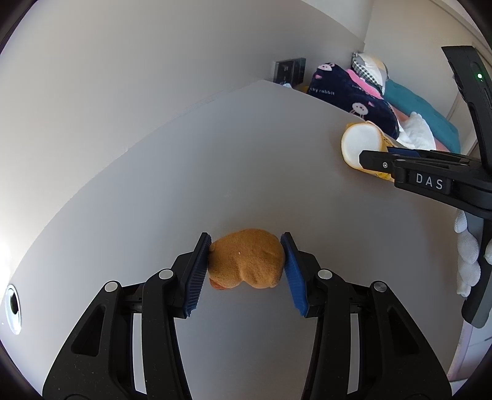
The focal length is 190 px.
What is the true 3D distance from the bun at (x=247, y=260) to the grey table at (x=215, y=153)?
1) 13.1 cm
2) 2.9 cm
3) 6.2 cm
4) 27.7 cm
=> 1)
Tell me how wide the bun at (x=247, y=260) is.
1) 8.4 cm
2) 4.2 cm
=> 2)
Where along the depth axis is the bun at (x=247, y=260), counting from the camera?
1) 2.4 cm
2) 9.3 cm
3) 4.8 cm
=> 2)
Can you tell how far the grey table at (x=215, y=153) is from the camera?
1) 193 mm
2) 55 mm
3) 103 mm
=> 1)
